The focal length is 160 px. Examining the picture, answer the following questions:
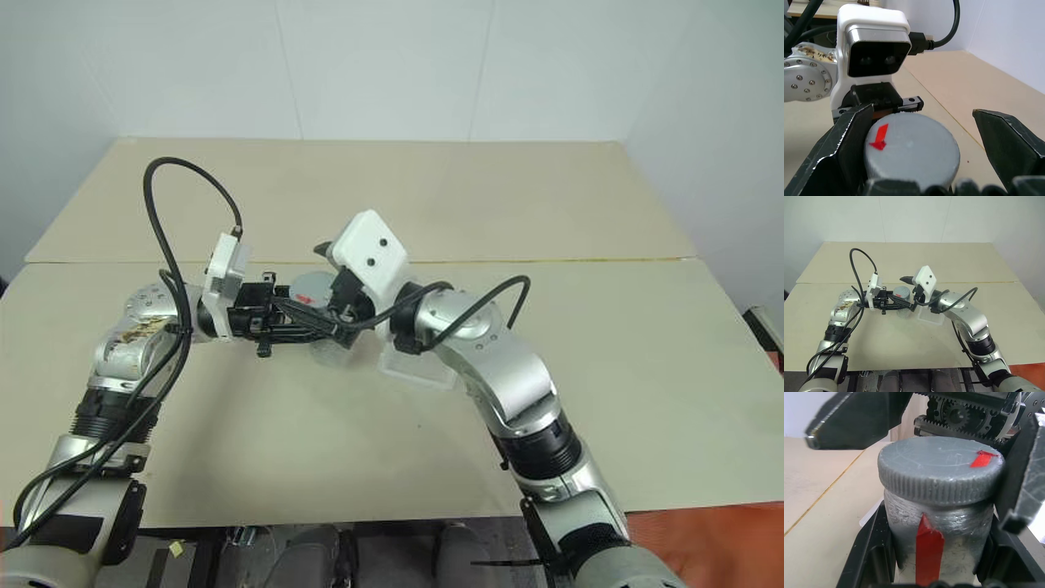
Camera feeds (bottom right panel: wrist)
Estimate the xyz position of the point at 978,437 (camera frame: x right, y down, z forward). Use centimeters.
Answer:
(3.9, -3.2, 9.5)

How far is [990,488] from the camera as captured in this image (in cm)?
5.1

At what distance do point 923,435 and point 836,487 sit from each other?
0.291 meters

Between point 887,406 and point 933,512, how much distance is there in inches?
2.35

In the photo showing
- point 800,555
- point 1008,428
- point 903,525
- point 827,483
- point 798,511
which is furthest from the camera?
point 827,483

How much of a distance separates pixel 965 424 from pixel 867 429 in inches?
2.32

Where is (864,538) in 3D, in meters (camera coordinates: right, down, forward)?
(-0.019, 0.018, 0.061)

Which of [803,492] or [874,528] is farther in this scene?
[803,492]

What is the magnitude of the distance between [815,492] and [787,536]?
11.8 centimetres

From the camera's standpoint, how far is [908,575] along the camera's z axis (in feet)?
0.229

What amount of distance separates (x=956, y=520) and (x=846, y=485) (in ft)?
1.127

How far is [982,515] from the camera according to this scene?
55 millimetres

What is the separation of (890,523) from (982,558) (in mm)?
40

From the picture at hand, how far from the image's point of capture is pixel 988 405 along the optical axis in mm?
84

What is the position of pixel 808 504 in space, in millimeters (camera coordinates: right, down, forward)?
(-199, 26, 296)

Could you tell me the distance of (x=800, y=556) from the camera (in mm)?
203

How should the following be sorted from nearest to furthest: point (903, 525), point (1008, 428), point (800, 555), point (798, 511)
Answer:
point (903, 525)
point (1008, 428)
point (800, 555)
point (798, 511)

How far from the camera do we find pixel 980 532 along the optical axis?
0.187ft

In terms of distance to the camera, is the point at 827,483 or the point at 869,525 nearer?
the point at 869,525

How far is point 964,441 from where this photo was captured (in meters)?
0.071

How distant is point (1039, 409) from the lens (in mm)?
148

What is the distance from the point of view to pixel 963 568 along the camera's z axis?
0.062m

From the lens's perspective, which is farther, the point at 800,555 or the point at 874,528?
the point at 800,555
